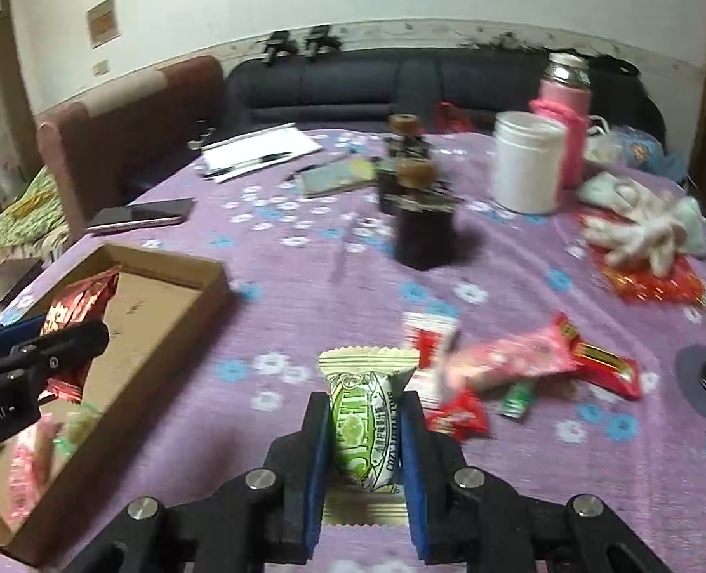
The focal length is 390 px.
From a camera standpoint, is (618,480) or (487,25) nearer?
(618,480)

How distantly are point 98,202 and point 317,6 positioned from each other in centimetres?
124.4

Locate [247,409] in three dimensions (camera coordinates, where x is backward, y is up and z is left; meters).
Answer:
(-0.254, -0.084, 0.073)

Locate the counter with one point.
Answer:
(621, 509)

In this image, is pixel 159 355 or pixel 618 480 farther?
pixel 159 355

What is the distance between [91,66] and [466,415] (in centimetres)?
297.8

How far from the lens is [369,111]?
4.566 ft

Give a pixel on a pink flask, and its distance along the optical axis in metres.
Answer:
(564, 109), 0.403 metres

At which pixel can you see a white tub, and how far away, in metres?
(529, 163), 0.384 metres

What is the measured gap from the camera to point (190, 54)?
171.5 centimetres

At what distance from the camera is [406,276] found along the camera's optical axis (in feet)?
1.138

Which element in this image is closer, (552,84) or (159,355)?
(159,355)

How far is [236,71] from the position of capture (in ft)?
5.019

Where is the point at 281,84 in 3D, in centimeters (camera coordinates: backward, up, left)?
(-145.1, 83.9, 30.0)

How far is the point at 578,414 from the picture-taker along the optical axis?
0.220 m

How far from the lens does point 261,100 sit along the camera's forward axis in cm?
150.8

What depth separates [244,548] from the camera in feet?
0.170

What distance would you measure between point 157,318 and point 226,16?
1.897m

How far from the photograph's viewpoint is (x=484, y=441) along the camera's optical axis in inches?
8.54

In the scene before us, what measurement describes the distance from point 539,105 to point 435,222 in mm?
274
